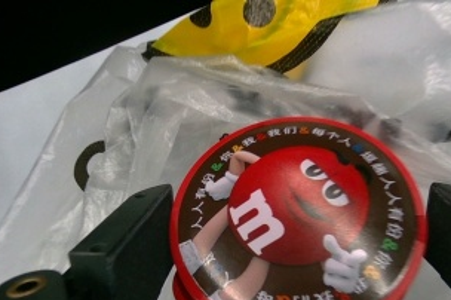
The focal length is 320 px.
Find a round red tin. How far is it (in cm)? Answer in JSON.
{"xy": [298, 235], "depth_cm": 7.6}
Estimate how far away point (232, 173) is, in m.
0.088
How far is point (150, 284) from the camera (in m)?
0.071
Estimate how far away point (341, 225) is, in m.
0.077
